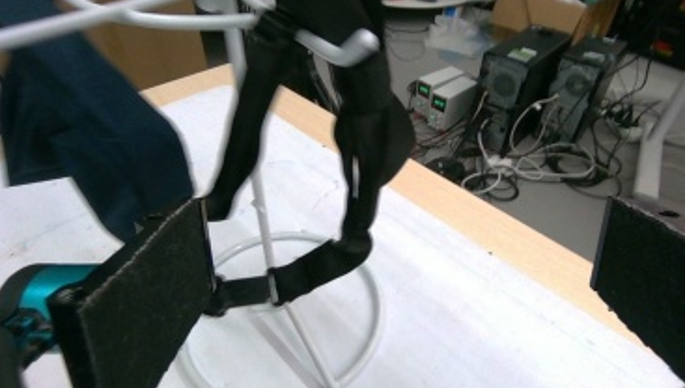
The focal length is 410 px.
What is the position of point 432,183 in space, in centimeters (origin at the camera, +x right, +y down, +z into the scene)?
(9.1, -1.0, 40.8)

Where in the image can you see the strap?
(359, 150)

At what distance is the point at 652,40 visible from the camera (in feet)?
6.953

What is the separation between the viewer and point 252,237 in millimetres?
330

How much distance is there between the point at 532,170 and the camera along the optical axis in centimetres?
143.2

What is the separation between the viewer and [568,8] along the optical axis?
1.931 m

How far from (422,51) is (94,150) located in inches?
91.61

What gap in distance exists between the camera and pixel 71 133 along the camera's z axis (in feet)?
0.494

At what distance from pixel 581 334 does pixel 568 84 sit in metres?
1.389

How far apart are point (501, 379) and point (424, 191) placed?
0.640 ft

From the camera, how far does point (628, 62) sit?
2191mm

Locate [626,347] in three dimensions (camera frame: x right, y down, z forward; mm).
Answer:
(184, 100, 253)

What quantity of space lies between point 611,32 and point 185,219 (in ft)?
9.188

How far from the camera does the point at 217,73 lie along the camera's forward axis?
583 mm

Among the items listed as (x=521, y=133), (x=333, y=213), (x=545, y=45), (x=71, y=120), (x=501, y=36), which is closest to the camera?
(x=71, y=120)

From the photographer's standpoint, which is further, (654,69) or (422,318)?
(654,69)

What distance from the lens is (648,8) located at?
2.055 meters

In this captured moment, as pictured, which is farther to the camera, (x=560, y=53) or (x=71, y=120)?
(x=560, y=53)
